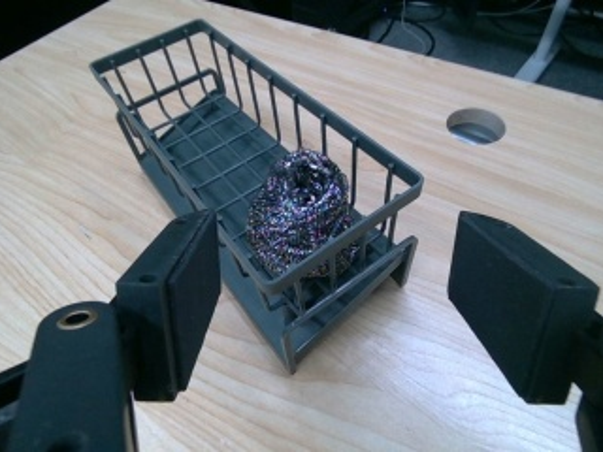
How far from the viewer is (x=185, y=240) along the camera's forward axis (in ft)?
0.279

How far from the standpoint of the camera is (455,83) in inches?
15.67

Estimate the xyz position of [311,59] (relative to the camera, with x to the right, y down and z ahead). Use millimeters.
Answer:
(11, -182, 446)

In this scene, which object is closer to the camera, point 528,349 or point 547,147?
point 528,349

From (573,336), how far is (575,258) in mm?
242

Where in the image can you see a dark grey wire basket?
(185, 113)

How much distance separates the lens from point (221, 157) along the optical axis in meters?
0.318

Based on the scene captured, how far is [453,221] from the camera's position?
11.75 inches

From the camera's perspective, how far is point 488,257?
86 mm

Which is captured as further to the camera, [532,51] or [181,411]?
[532,51]

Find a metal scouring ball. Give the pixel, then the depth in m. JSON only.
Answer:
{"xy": [306, 221], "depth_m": 0.198}

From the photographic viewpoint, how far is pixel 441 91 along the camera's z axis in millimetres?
393

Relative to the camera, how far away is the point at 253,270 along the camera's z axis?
0.167 metres

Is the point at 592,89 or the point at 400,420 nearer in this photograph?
the point at 400,420

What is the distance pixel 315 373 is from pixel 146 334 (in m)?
0.186

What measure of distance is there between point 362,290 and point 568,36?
1792 millimetres

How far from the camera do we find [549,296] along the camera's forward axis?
69mm

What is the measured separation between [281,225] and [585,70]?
5.404ft

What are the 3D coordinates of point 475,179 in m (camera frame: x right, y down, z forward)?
(0.137, -0.036, 0.321)
